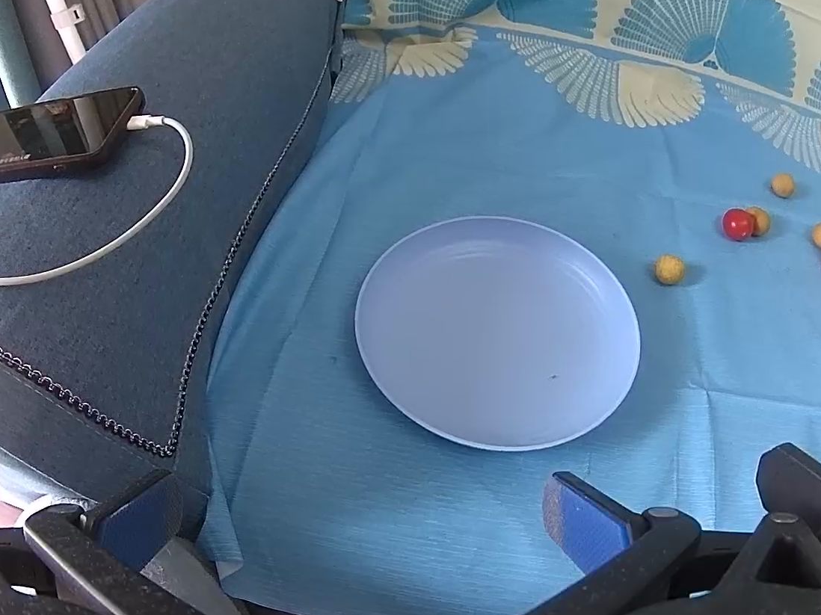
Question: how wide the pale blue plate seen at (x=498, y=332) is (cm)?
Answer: 19.7 centimetres

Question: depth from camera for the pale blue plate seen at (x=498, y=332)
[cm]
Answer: 38.3 centimetres

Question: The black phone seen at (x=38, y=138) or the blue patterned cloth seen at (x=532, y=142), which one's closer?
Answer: the black phone

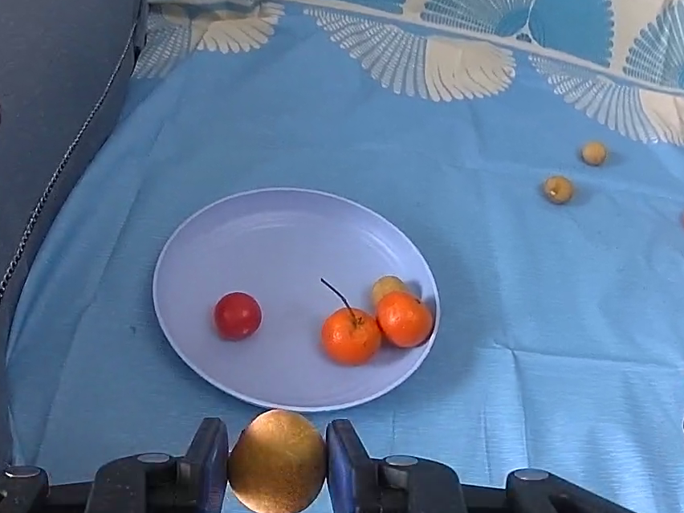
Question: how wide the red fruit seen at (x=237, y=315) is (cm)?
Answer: 3.3 centimetres

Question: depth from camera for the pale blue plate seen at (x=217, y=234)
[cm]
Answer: 44.7 centimetres

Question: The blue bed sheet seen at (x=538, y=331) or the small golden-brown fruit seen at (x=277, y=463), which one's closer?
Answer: the small golden-brown fruit

